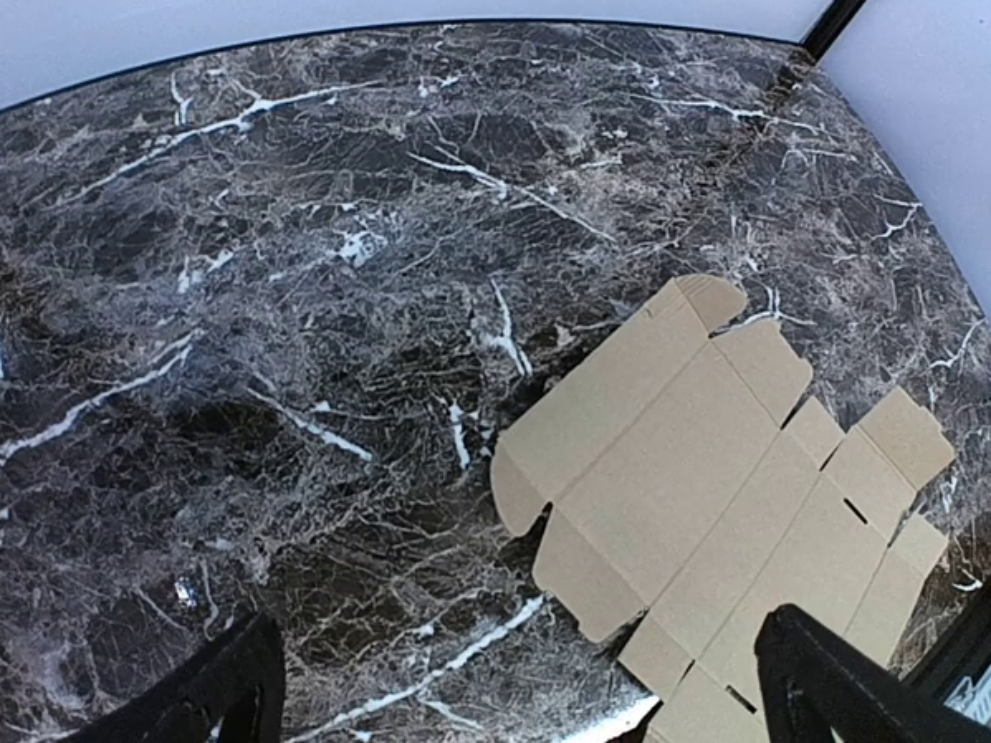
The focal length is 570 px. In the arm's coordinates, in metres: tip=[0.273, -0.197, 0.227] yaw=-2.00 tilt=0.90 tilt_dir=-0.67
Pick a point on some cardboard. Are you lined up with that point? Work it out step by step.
Cardboard: at (715, 500)
Going straight down, the gripper lands at: (414, 619)
Gap right in the image ~ 0.194 m
Gap up in the image ~ 0.070 m
Image right, in the arm's axes = (cos(yaw), sin(yaw)) = (cos(-2.00), sin(-2.00)) = (-0.416, -0.909)
Image up, in the arm's axes = (-sin(yaw), cos(yaw)) = (0.909, -0.416)
Move = gap right * image right + gap up * image up = 0.194 * (-0.416, -0.909) + 0.070 * (0.909, -0.416) = (-0.017, -0.205) m
New position = tip + move = (0.273, -0.197) + (-0.017, -0.205) = (0.256, -0.402) m
Length of the move = sqrt((-0.017)**2 + (-0.205)**2) = 0.206 m
Lined up (within 0.02 m)? 0.206 >= 0.02, so no
